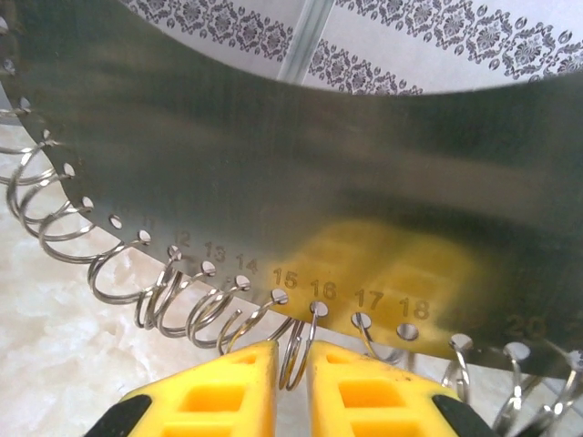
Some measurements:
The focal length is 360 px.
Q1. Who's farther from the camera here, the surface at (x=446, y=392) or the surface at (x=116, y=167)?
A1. surface at (x=116, y=167)

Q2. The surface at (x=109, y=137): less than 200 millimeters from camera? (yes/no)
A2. Yes

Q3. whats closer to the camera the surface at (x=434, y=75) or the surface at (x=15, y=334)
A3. surface at (x=15, y=334)

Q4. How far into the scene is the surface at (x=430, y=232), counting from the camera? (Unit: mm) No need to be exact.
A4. 69

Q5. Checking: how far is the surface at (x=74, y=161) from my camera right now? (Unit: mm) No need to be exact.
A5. 96

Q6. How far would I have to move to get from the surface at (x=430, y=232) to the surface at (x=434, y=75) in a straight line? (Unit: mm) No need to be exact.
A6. 592

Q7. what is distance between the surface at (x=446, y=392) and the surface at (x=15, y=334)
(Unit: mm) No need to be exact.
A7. 303

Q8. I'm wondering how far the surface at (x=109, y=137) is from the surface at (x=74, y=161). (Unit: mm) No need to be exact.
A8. 16

